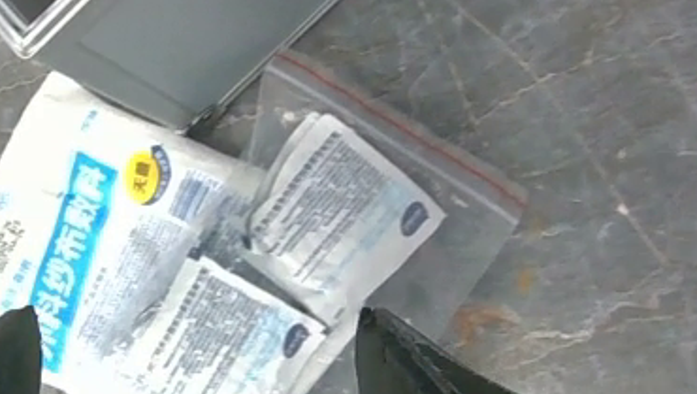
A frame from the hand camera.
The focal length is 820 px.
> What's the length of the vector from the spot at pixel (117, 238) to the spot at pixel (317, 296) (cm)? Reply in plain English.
They're about 7 centimeters apart.
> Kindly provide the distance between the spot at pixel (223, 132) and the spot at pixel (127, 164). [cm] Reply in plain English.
Just about 3 centimeters.
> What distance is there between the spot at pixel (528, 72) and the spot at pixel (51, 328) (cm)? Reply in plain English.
The distance is about 17 centimeters.
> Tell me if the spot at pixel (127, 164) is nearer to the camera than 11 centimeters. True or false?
False
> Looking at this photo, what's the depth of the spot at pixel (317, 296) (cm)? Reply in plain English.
Its depth is about 24 centimeters.
